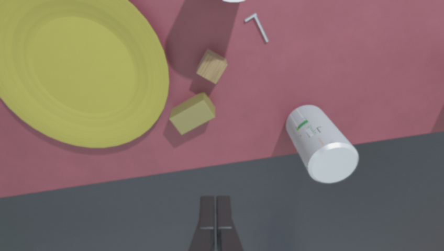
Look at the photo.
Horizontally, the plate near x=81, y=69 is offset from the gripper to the left.
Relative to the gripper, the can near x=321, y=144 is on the right.
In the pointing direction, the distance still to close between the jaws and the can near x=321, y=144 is 167 millimeters.
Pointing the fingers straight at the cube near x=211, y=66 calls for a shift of 3 millimeters to the left and 20 millimeters up.
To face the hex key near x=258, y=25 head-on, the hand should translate 63 millimeters to the right and 71 millimeters up.
